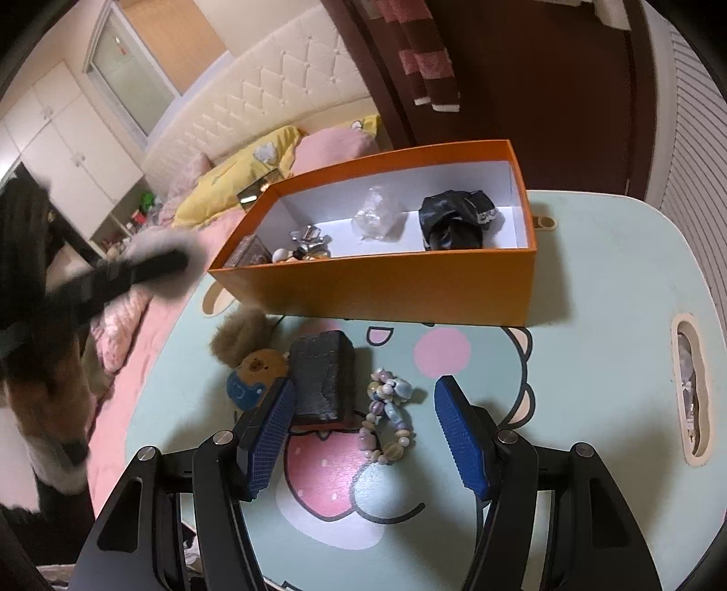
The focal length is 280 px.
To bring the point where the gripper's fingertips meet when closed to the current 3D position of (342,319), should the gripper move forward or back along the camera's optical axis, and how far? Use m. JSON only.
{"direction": "forward", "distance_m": 0.099}

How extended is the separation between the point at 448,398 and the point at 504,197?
0.21 metres

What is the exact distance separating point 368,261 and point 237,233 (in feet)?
0.59

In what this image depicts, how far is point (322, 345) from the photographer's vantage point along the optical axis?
0.608 feet

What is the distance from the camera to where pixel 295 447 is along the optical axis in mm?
173

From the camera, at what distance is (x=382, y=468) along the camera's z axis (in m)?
0.14

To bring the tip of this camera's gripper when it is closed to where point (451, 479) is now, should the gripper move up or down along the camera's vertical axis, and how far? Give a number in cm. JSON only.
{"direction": "down", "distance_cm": 5.8}

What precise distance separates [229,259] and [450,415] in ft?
0.77

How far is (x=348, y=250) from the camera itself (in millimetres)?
266

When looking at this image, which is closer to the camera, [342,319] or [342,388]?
[342,388]

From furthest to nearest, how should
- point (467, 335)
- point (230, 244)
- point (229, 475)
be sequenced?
point (230, 244) → point (467, 335) → point (229, 475)

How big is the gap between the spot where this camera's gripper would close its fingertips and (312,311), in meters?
0.11

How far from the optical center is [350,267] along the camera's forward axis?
16.1 centimetres

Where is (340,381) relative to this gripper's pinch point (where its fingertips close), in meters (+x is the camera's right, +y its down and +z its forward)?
(-0.014, 0.010, 0.038)

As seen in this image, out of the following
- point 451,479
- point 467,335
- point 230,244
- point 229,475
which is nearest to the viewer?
point 229,475

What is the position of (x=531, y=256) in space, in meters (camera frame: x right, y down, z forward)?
(0.079, -0.023, 0.112)

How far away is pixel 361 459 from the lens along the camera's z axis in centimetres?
15.3

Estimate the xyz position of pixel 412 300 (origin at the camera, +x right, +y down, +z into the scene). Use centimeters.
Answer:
(3.2, -0.3, 17.5)

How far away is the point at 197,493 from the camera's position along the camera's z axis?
48 millimetres

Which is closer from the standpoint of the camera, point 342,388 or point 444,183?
point 342,388

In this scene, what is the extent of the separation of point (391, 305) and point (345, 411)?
76 millimetres

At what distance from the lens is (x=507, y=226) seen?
21.1cm

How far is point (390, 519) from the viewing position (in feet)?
0.40

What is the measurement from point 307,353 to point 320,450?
0.220 ft

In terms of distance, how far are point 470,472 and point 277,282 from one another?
0.581 ft

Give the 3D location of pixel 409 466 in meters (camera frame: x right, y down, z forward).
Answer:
(0.027, 0.092, 0.139)

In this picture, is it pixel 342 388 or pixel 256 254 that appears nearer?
pixel 342 388
